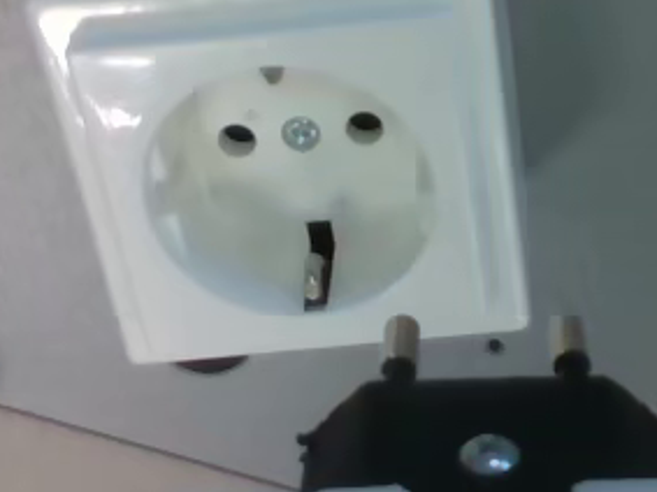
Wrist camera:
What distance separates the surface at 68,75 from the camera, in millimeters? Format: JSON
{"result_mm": 188}
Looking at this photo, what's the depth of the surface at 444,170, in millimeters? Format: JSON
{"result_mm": 190}
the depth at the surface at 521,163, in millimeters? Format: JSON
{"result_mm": 227}
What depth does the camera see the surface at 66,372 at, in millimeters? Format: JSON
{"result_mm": 281}
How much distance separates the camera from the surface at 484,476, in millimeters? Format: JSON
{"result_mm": 111}
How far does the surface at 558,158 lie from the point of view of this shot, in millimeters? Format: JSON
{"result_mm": 245}
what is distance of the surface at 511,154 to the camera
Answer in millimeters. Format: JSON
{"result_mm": 197}
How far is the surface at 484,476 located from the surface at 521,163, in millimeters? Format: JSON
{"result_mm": 122}
